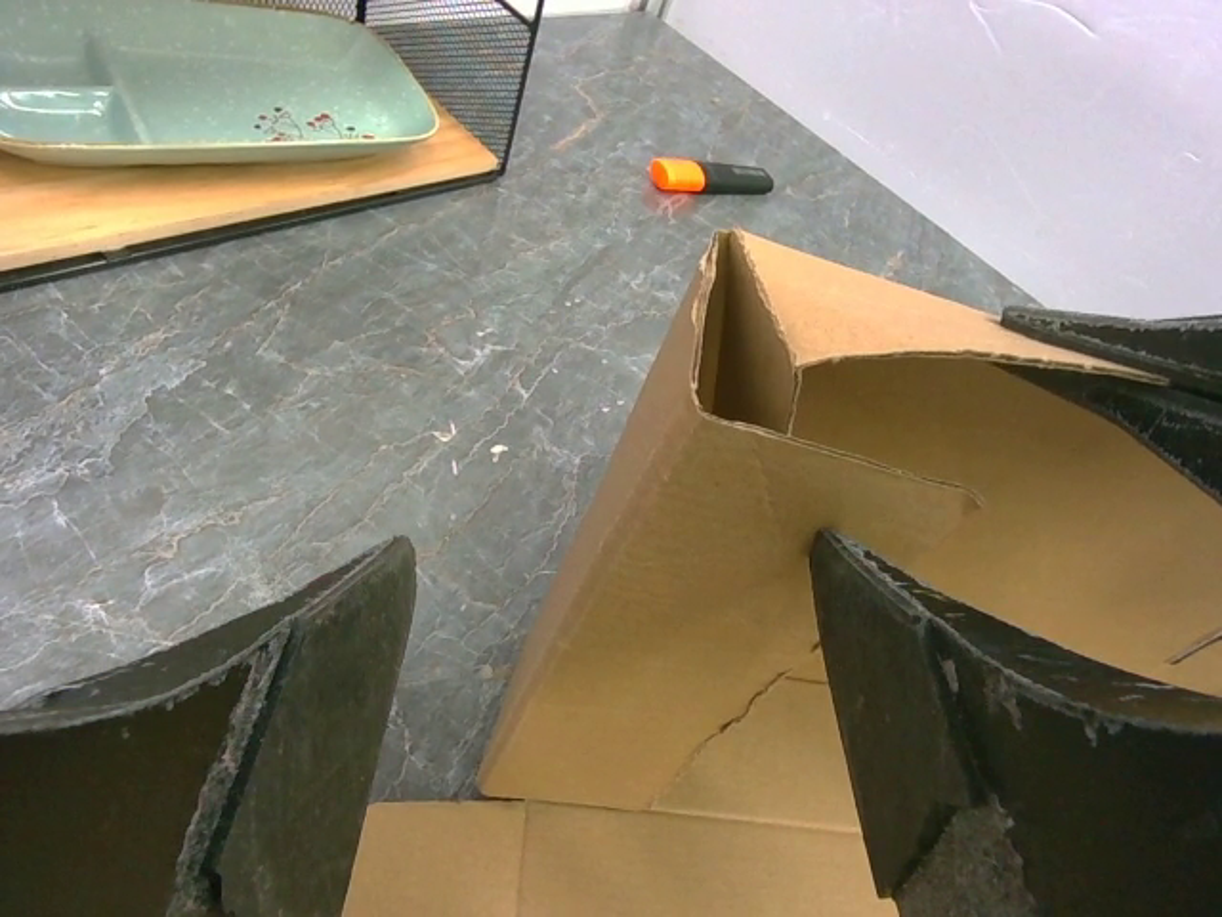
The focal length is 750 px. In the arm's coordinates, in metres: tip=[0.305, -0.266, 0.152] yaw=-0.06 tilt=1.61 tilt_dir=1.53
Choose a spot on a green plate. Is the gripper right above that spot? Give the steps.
Green plate: at (107, 81)
Going straight down, the gripper lands at: (613, 554)
Gap right in the picture ≈ -0.231 m
Gap up in the picture ≈ 0.290 m
Picture right, in the arm's axes = (cos(yaw), sin(yaw)) = (cos(-0.06), sin(-0.06)) = (0.998, -0.060)
Picture up, in the arm's axes = (-sin(yaw), cos(yaw)) = (0.060, 0.998)
Move = gap right * picture right + gap up * picture up = -0.231 * (0.998, -0.060) + 0.290 * (0.060, 0.998) = (-0.213, 0.303) m
Goal = tip + move = (0.305, -0.266) + (-0.213, 0.303) = (0.092, 0.037) m
Distance to move = sqrt((-0.213)^2 + 0.303^2) = 0.370 m
Lined up (within 0.02 m)? 0.370 >= 0.02, so no
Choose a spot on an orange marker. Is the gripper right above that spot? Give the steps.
Orange marker: at (690, 176)
Going straight down, the gripper lands at: (613, 554)
Gap right in the picture ≈ 0.085 m
Gap up in the picture ≈ 0.415 m
Picture right, in the arm's axes = (cos(yaw), sin(yaw)) = (cos(-0.06), sin(-0.06)) = (0.998, -0.060)
Picture up, in the arm's axes = (-sin(yaw), cos(yaw)) = (0.060, 0.998)
Move = gap right * picture right + gap up * picture up = 0.085 * (0.998, -0.060) + 0.415 * (0.060, 0.998) = (0.110, 0.409) m
Goal = tip + move = (0.305, -0.266) + (0.110, 0.409) = (0.415, 0.143) m
Distance to move = sqrt(0.110^2 + 0.409^2) = 0.424 m
Lined up (within 0.02 m)? 0.424 >= 0.02, so no
